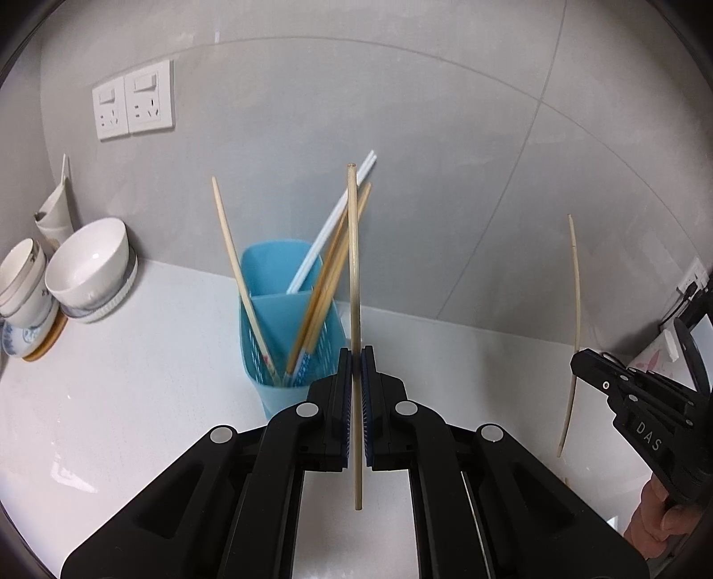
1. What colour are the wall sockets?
The wall sockets are white.
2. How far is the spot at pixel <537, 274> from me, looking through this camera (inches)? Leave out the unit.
12.9
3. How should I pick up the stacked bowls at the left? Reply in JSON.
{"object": "stacked bowls", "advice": "Lift one at a time from the top, gripping the rim gently and keeping it level."}
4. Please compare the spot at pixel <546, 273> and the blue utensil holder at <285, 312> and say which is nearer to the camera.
blue utensil holder at <285, 312>
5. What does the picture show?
A black gripper holds a thin stick upright over a white surface, with a container of sticks, some bowls and a second hand-held gripper nearby.
